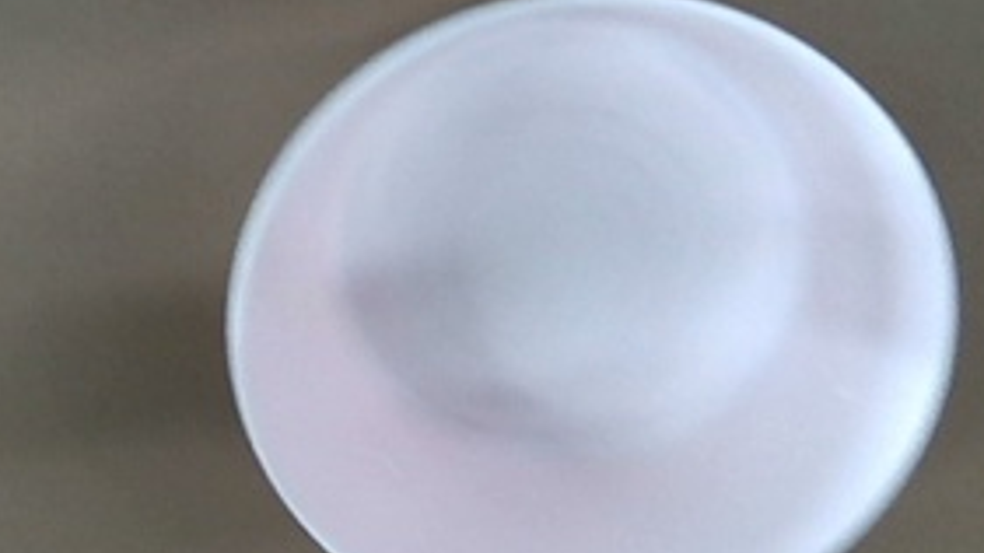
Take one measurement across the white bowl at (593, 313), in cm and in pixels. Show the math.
Real size ≈ 12.1 cm
Edge pixels: (229, 316), (954, 316)
Apparent size = 954 - 229 = 725 px
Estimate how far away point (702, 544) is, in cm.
26.1
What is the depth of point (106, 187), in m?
0.268
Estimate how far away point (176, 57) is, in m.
0.259
